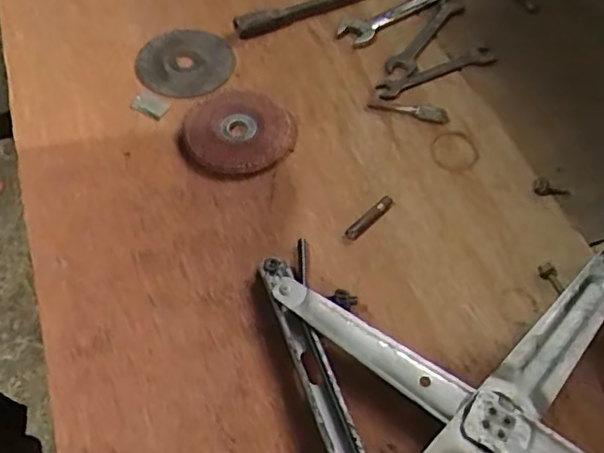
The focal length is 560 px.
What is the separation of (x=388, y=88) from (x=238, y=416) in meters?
0.306

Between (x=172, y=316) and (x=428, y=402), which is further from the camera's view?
(x=172, y=316)

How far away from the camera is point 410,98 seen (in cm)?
48.3

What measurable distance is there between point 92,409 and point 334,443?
149 mm

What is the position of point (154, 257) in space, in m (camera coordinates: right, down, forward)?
(-0.105, 0.022, 0.399)

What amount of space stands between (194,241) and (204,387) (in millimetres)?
107

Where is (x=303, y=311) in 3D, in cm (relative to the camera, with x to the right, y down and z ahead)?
(0.1, 5.5, 36.0)

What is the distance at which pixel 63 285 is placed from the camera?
0.383 m

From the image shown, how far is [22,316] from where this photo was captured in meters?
1.353

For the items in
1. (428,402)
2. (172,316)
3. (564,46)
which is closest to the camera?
(428,402)

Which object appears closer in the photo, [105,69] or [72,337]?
[72,337]

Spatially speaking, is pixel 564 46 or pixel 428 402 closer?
pixel 428 402

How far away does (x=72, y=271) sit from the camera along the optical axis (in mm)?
390

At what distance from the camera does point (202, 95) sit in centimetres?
47.9

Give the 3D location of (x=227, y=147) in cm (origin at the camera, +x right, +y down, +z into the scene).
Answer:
(-6.0, -6.3, 44.9)

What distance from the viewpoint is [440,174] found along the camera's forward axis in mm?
446

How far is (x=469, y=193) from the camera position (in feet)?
1.428

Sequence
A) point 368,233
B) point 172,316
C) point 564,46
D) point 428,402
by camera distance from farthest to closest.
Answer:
1. point 564,46
2. point 368,233
3. point 172,316
4. point 428,402

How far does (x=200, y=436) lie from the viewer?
336 mm

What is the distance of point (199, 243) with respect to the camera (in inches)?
15.99

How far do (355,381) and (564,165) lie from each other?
0.251 m

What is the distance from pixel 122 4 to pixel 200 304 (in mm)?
318

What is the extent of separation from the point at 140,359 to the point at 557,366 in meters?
0.258
